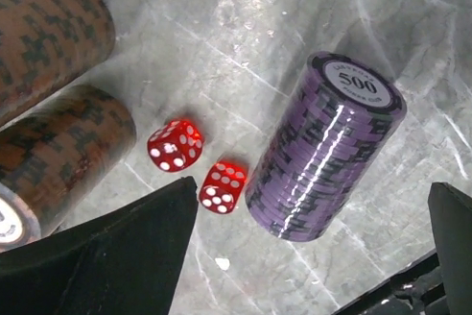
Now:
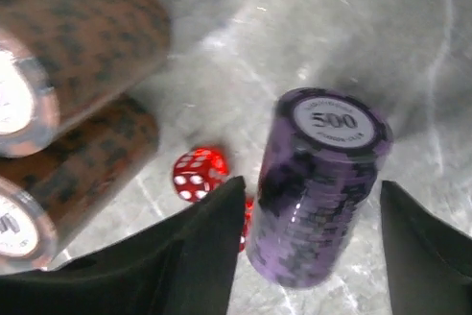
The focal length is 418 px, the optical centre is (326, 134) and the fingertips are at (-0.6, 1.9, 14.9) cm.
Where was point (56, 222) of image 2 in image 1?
[30, 204]
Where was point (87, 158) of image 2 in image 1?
[55, 145]
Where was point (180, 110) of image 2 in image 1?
[142, 89]
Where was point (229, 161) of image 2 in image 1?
[201, 127]
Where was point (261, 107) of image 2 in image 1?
[211, 65]
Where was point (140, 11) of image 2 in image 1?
out of view
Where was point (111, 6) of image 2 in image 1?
out of view
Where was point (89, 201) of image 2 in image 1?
[67, 182]
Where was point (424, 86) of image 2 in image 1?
[352, 0]
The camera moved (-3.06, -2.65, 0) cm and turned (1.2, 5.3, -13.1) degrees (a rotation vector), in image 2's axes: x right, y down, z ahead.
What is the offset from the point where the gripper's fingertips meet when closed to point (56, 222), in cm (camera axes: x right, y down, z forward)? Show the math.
Match in image 1: (30, 204)
Lens distortion: small
With the camera's turn undone = (30, 204) rotated by (-1.2, -5.3, 13.1) degrees = (-43, 140)
Disparity in x = -43 - 56 = -99 px
Pixels from centre = -43 - 326 = -369 px
Depth = (focal length · move right - pixels from centre · move ahead) / disparity = (418 · (-3.06) - (-369) · 0) / (-99) = (-1279.08 - 0) / (-99) = -1279.08 / (-99) = 12.9 cm
Right of the camera ≈ -8.5 cm
Down from the camera ≈ 2.7 cm
From the fingertips = (right, down, depth) - fingertips = (-8.5, 2.7, 12.9) - (-0.6, 1.9, 14.9) = (-7.9, 0.8, -2.0) cm
Between the fingers? no
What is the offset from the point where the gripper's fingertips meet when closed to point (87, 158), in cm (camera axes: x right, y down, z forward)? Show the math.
Match in image 1: (55, 145)
Lens distortion: small
With the camera's turn undone = (55, 145) rotated by (-1.2, -5.3, 13.1) degrees = (1, 84)
Disparity in x = 1 - 87 = -86 px
Pixels from centre = 1 - 326 = -325 px
Depth = (focal length · move right - pixels from centre · move ahead) / disparity = (418 · (-3.06) - (-325) · 0) / (-86) = (-1279.08 - 0) / (-86) = -1279.08 / (-86) = 14.9 cm
Right of the camera = (x - centre x) · depth / focal length = (87 - 326) · 14.9 / 418 = -8.5 cm
Down from the camera = (y - centre y) · depth / focal length = (158 - 134) · 14.9 / 418 = 0.9 cm
From the fingertips = (right, down, depth) - fingertips = (-8.5, 0.9, 14.9) - (-0.6, 1.9, 14.9) = (-7.9, -1.0, 0.0) cm
Between the fingers? no
